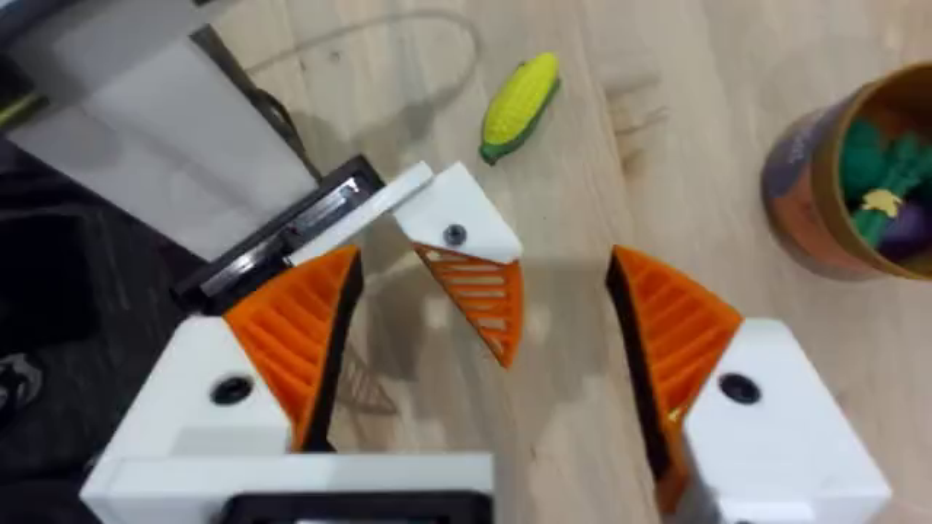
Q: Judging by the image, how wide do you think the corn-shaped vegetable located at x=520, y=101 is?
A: 0.036 m
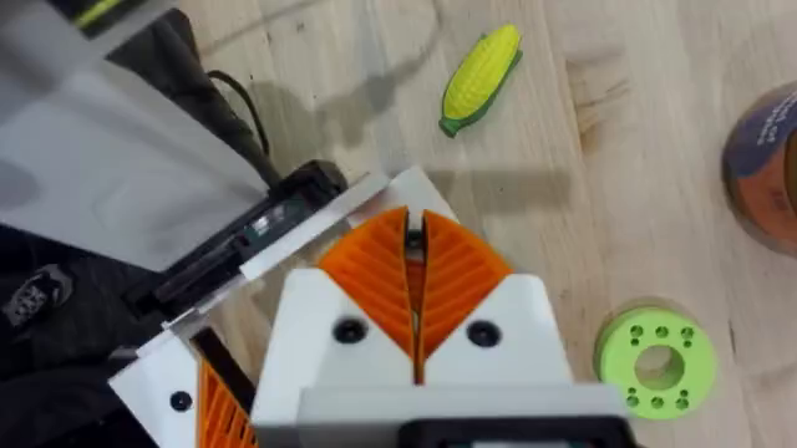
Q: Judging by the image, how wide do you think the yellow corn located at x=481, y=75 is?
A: 0.035 m
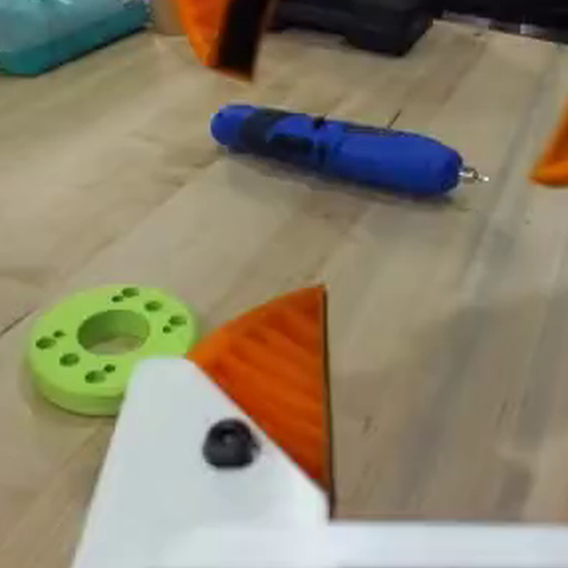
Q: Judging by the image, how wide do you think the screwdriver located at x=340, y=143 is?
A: 0.050 m
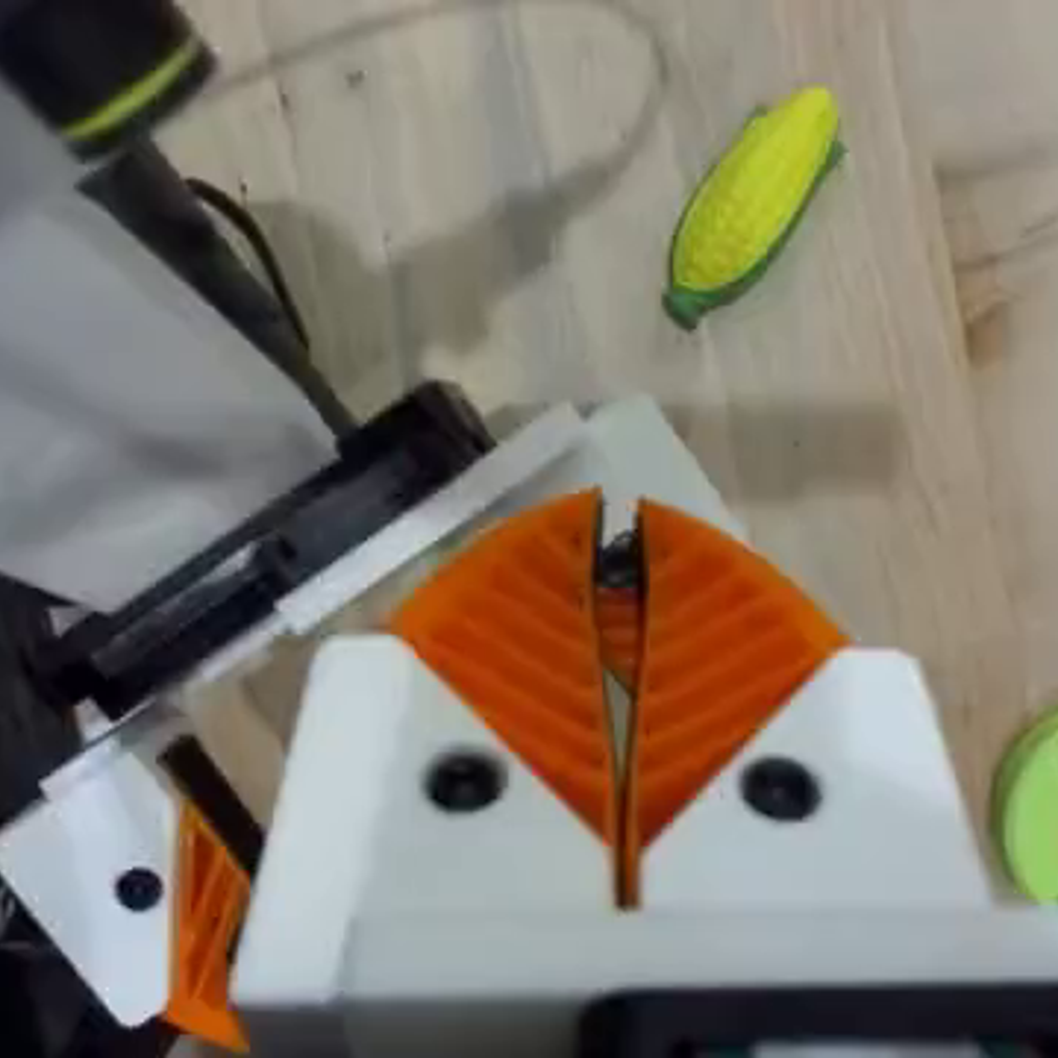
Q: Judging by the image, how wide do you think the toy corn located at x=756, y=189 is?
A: 0.036 m
